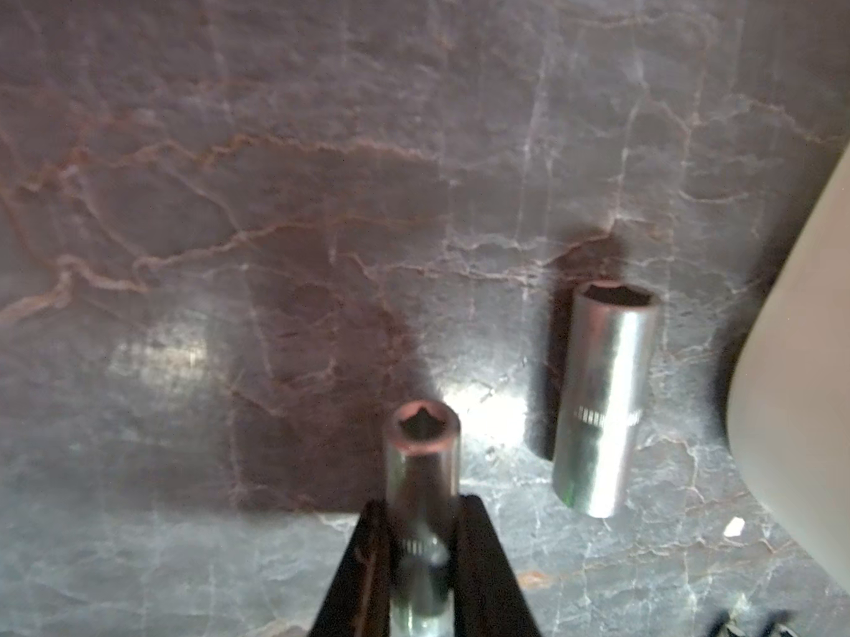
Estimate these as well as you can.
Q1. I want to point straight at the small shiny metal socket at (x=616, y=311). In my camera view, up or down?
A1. Up

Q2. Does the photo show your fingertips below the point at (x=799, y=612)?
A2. No

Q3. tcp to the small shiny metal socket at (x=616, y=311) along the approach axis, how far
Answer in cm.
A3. 0.8 centimeters

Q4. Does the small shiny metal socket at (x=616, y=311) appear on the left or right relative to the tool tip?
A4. Right

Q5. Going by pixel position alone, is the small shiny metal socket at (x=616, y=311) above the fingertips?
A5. Yes

